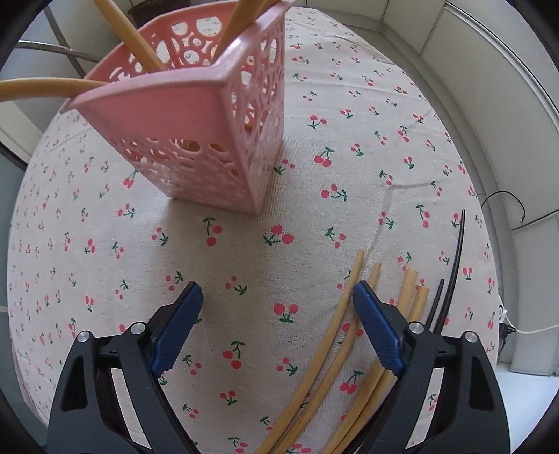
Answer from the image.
**The point at (183, 266) is how far from the camera? I need it in centimetres.**
12.4 cm

**what depth is the point at (312, 64) at
I need it in centimetres.**
17.5 cm

**How far does the camera sit from the point at (419, 149)? I need it in centimetres.**
15.3 cm

**Give me the depth of the point at (268, 209). I need it in centimetres.**
13.4 cm

